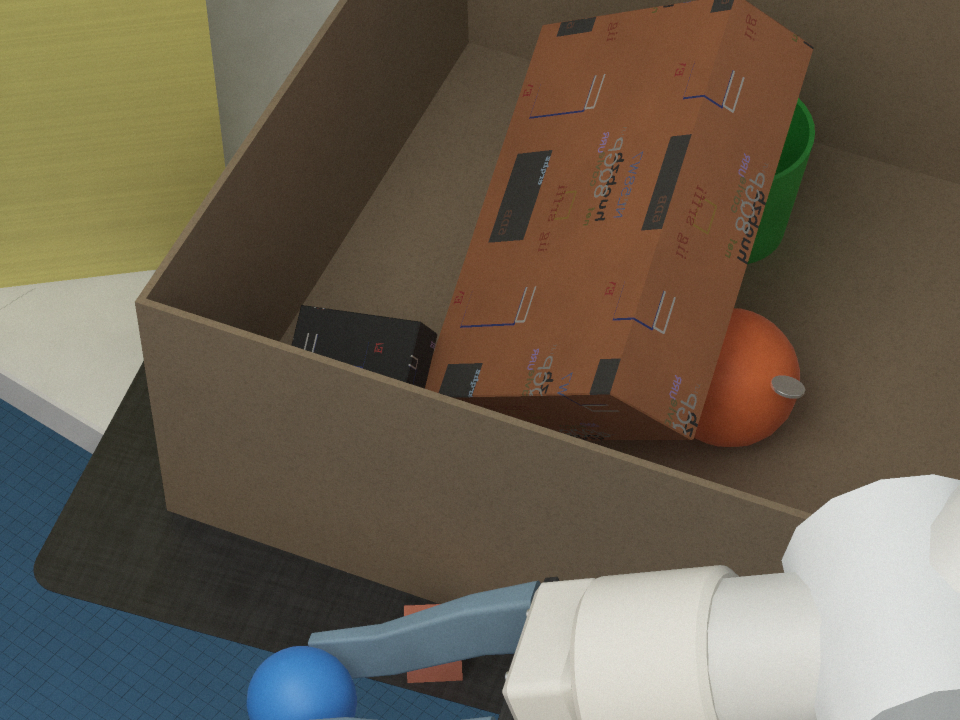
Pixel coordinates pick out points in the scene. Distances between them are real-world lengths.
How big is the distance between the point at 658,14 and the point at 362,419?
28.5 centimetres

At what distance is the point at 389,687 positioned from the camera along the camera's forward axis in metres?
2.720

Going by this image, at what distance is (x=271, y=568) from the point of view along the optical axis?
5.645ft

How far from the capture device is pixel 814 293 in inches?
72.31

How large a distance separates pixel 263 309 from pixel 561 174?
0.618 feet

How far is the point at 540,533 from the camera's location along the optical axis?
1.618 meters

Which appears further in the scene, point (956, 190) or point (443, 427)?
point (956, 190)

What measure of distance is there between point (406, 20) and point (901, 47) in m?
0.285

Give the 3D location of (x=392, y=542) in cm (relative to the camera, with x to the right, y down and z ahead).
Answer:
(-4.6, 9.5, 167.9)

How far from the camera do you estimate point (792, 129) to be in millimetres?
1836

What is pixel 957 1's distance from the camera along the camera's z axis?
5.866 feet

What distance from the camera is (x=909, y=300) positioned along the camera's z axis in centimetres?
183.2

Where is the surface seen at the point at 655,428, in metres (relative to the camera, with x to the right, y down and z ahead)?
(0.090, 0.035, 1.648)

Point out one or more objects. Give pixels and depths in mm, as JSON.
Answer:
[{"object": "box", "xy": [622, 220], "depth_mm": 1665}]

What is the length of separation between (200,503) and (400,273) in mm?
207

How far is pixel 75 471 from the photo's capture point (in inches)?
113.44

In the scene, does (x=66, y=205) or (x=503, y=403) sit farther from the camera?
(x=66, y=205)

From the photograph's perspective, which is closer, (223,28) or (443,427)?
(443,427)
